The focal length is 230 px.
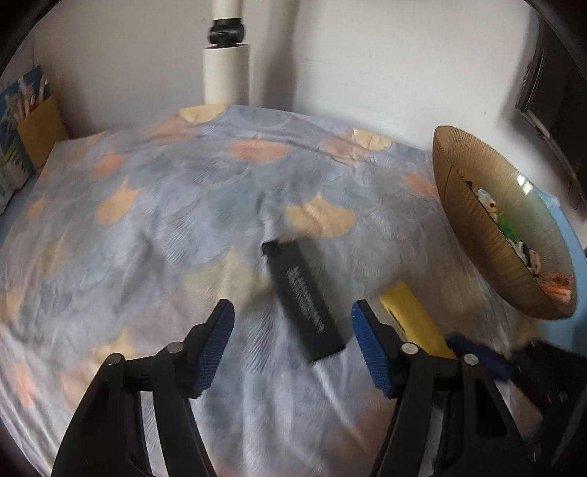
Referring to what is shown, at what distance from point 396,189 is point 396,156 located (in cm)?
6.1

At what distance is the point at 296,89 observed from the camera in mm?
238

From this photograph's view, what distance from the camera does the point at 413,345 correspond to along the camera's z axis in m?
0.073

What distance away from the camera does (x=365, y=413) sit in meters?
0.097

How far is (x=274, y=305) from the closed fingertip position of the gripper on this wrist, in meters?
0.009

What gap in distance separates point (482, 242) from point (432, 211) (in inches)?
3.45

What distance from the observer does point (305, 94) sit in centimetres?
24.4

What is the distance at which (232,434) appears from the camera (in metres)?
0.084

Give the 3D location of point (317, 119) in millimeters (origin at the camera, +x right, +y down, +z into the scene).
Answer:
(28, -132, 210)

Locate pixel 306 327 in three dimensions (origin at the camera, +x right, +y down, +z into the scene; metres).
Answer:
(0.009, 0.044, 0.117)

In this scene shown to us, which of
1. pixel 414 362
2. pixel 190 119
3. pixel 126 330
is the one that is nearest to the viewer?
pixel 414 362

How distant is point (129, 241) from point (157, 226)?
0.085 ft

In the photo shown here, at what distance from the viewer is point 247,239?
154 mm

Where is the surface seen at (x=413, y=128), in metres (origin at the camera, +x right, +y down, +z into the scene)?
(0.177, -0.170, 0.260)

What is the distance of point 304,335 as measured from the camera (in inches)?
4.54

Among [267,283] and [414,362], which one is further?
[267,283]

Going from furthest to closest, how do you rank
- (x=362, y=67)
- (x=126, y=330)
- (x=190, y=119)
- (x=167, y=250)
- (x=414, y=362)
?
(x=362, y=67), (x=190, y=119), (x=167, y=250), (x=126, y=330), (x=414, y=362)

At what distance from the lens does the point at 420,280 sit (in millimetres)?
150

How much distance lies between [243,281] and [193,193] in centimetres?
8.0

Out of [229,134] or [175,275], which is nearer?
[175,275]

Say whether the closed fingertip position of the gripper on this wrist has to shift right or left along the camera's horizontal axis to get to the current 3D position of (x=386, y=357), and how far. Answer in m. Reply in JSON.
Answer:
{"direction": "right", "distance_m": 0.035}

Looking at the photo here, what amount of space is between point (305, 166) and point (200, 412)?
202 millimetres

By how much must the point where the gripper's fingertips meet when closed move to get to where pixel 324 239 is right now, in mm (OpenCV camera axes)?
(24, -39, 34)

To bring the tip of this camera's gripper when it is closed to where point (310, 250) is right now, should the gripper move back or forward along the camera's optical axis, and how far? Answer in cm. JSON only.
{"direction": "forward", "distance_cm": 2.7}

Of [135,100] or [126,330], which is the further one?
[135,100]

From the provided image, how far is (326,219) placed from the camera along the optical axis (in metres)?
0.175

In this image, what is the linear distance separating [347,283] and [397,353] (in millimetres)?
76
